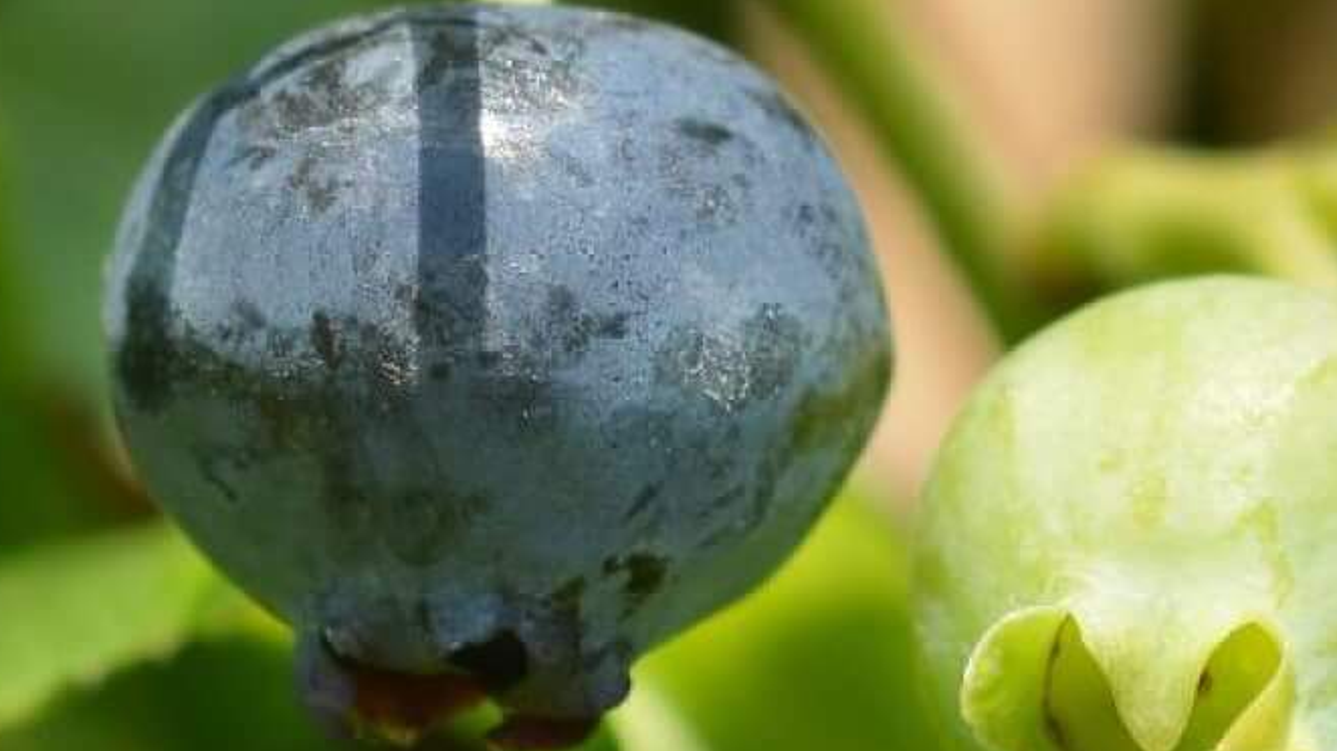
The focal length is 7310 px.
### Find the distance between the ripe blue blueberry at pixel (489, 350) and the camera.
Approx. 12.4 cm.

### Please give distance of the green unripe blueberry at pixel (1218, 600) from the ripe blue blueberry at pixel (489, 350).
Approx. 1.3 cm.

